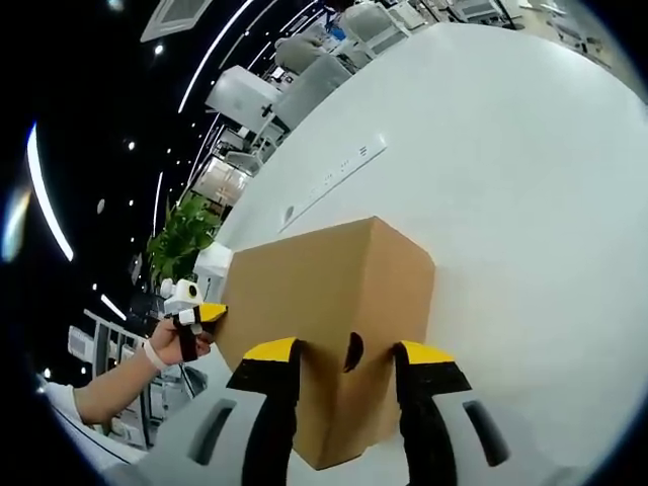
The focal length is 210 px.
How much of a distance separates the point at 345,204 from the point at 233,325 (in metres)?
0.228

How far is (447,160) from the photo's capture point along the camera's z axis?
8.02 inches

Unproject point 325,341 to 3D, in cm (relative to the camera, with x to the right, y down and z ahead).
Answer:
(-0.6, 5.0, 10.5)

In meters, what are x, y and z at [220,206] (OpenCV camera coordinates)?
(-3.075, -1.089, 4.958)

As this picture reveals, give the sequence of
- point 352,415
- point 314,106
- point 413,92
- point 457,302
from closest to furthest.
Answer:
point 352,415, point 457,302, point 413,92, point 314,106

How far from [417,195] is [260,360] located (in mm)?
214

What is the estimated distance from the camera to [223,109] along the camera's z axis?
403.8 cm

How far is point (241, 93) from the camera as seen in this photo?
3785 mm

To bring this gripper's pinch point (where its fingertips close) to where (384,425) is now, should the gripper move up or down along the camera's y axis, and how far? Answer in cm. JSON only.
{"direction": "down", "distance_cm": 5.8}

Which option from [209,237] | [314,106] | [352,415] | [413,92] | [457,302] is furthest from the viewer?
[314,106]

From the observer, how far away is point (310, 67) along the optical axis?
0.744 meters

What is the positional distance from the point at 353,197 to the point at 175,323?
379 millimetres

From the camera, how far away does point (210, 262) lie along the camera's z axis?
0.640 m

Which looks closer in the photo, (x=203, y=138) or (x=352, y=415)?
(x=352, y=415)

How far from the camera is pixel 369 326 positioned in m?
0.102

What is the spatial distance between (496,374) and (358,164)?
0.331 metres

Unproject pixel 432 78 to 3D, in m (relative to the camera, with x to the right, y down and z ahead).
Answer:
(0.175, -0.308, 0.269)

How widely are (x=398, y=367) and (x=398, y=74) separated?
553 mm

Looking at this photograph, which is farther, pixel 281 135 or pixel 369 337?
pixel 281 135

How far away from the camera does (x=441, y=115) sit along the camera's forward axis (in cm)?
22.8

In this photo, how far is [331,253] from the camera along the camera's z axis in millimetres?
128

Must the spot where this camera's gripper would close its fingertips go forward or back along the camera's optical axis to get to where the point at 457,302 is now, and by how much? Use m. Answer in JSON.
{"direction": "forward", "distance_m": 0.022}

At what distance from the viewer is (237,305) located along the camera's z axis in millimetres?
219

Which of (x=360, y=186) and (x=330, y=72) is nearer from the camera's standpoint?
(x=360, y=186)

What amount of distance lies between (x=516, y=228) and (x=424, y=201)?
0.103m

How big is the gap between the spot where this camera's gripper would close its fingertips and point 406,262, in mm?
56

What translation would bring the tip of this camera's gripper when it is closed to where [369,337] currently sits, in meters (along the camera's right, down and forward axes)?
(0.005, -0.010, -0.027)
